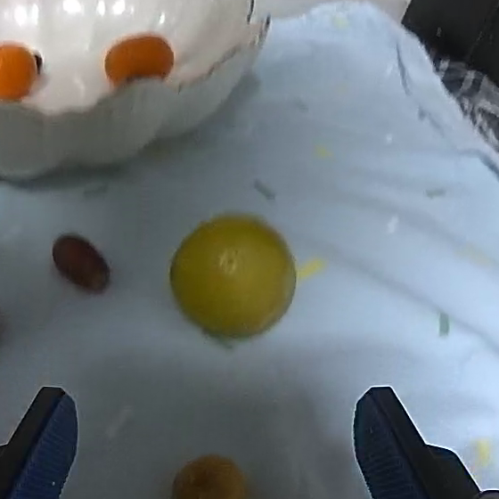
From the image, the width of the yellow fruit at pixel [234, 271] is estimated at 4.6 centimetres.
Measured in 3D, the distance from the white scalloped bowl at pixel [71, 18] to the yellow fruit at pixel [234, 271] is 32.9 centimetres.
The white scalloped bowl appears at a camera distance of 42.3 centimetres.
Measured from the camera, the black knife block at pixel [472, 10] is 41.2 centimetres away.
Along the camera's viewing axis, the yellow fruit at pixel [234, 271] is 19.7 centimetres out.
